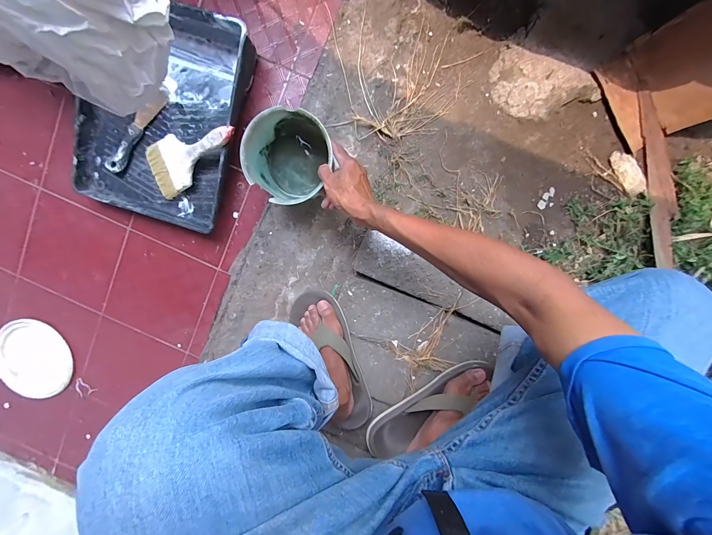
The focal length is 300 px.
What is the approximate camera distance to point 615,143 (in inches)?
22.06

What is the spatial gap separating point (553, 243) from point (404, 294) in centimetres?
30.4

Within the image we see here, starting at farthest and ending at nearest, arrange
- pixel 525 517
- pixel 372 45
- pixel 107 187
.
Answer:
pixel 107 187
pixel 372 45
pixel 525 517

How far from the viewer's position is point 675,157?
561 mm

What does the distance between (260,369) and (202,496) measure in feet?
0.367

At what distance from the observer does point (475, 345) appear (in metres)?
0.585

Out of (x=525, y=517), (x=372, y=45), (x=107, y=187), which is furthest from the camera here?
(x=107, y=187)

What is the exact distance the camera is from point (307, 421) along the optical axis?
0.243 metres

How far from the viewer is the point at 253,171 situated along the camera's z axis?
0.485 meters

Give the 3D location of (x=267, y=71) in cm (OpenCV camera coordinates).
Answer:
(-16.4, -36.4, 56.4)

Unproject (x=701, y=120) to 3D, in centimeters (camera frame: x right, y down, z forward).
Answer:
(58.5, -24.9, 51.3)

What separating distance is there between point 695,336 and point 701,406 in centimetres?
17.5

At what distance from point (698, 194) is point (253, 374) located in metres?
0.782

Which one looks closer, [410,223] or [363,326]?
[410,223]

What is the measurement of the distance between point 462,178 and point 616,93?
289mm

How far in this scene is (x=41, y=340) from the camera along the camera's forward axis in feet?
2.204

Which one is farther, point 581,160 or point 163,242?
point 163,242

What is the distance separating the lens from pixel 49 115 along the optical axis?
23.06 inches

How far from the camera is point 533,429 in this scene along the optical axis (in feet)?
1.094

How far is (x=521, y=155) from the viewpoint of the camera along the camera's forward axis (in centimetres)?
57.2

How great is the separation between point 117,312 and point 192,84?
498mm

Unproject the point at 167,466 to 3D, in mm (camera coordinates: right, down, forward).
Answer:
(-97, 102, 156)

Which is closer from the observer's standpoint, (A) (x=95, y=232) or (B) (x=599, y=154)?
(B) (x=599, y=154)
